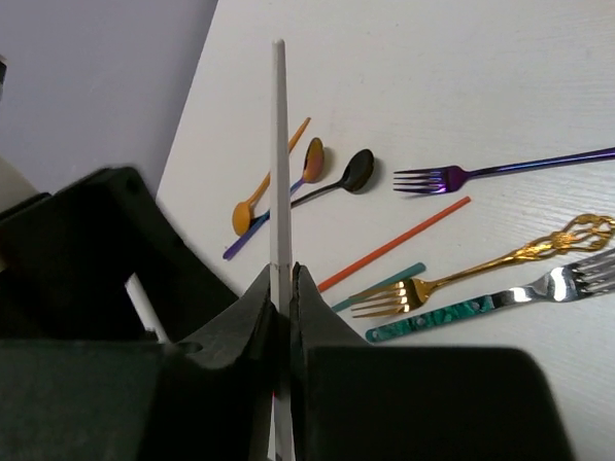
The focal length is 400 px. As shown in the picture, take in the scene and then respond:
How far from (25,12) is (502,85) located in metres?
0.65

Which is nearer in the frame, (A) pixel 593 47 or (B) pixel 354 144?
(A) pixel 593 47

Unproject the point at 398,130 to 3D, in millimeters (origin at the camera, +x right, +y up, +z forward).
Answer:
(89, 98, 396)

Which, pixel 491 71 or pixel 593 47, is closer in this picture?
pixel 593 47

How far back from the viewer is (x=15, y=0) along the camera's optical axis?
563mm

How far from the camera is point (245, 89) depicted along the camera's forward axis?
0.60 meters

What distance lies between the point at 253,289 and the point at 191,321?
0.08 meters

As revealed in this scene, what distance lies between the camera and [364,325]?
0.38m

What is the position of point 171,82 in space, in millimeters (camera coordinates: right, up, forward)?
(-250, 272, 737)

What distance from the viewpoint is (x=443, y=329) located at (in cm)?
32.5

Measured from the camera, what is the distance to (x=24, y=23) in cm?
57.4

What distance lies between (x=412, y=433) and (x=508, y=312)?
303mm

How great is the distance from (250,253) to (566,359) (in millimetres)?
347

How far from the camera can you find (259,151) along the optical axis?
1.772 ft

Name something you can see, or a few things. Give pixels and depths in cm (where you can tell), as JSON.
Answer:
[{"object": "gold fork", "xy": [489, 261], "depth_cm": 30.9}, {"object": "orange spoon", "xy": [244, 218], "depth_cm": 51.2}, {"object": "dark spoon", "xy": [357, 170], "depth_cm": 39.5}, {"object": "red-orange chopstick", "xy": [397, 242], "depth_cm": 36.8}, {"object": "silver fork", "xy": [489, 302], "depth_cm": 29.7}, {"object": "pale grey chopstick", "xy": [278, 152]}]

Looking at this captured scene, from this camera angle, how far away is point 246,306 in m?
0.10

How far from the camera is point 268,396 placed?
0.10 meters

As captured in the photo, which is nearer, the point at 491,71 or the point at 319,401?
the point at 319,401
